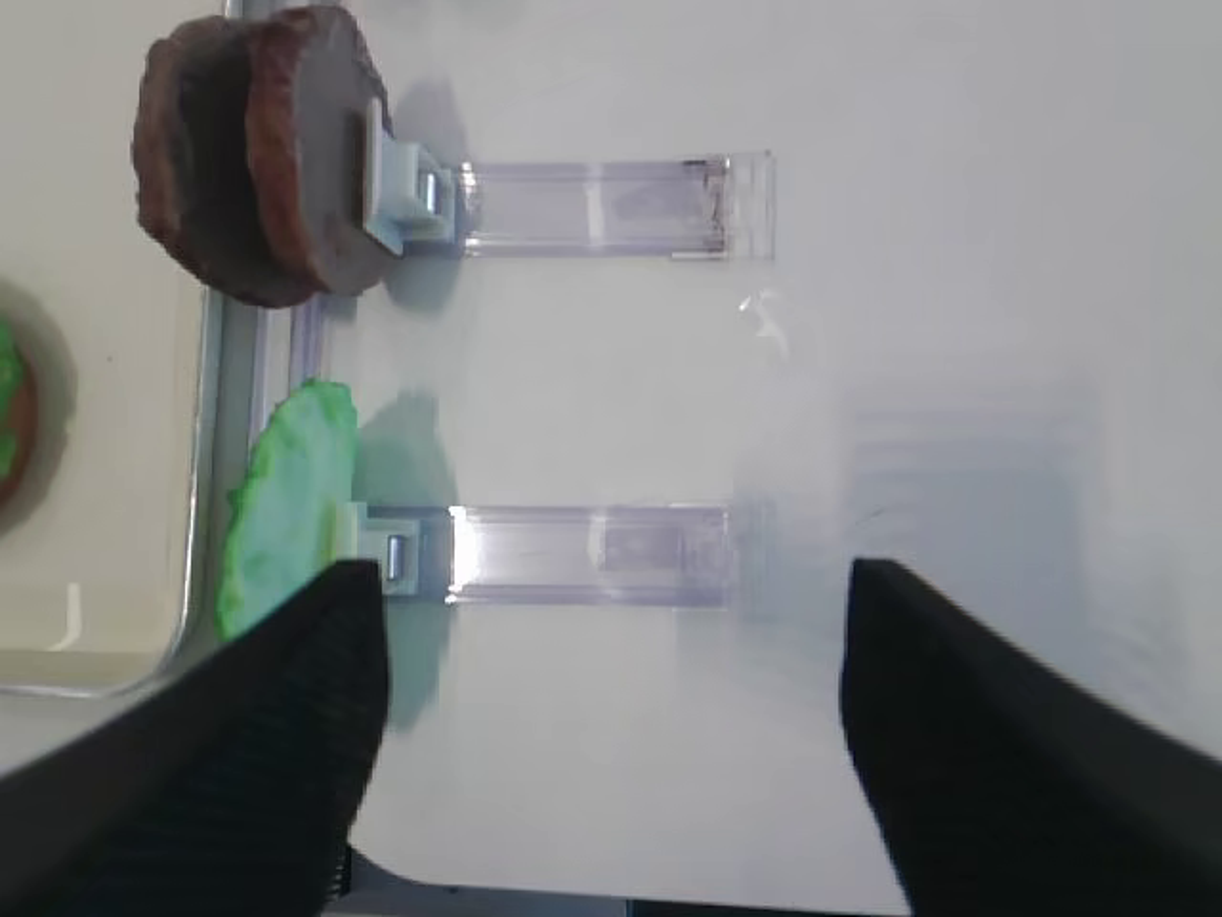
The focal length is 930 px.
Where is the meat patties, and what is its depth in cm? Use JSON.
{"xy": [256, 153], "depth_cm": 26.0}
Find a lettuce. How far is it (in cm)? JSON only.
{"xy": [287, 509], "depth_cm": 26.2}
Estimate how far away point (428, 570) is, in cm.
33.9
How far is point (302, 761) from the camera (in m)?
0.09
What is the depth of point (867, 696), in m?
0.11
